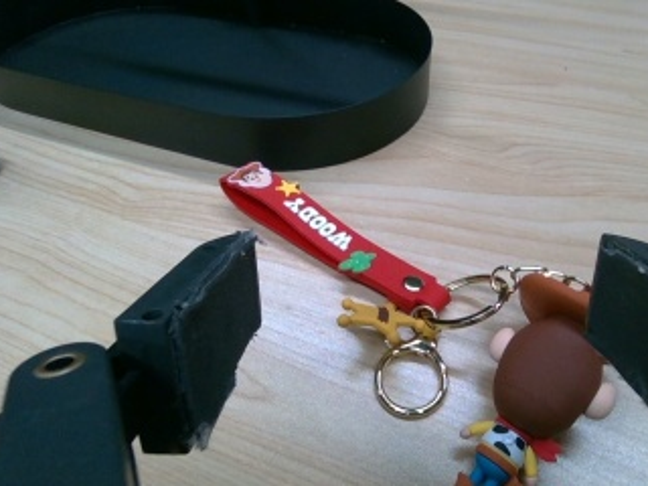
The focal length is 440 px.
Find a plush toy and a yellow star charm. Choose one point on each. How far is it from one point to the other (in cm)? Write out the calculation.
Plush toy: pixel (551, 389), depth: about 11.6 cm
Yellow star charm: pixel (290, 187), depth: about 18.5 cm
Gap in the image plane: about 10.5 cm
Depth gap = 18.5 - 11.6 = 6.9 cm
Total distance = sqrt(gap in the image plane^2 + depth gap^2) = sqrt(10.5^2 + 6.9^2) = 12.6 cm
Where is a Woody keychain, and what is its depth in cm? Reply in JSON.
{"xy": [266, 197], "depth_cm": 18.0}
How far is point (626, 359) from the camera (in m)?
0.082
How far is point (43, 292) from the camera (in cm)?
16.6
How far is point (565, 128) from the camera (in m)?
0.236
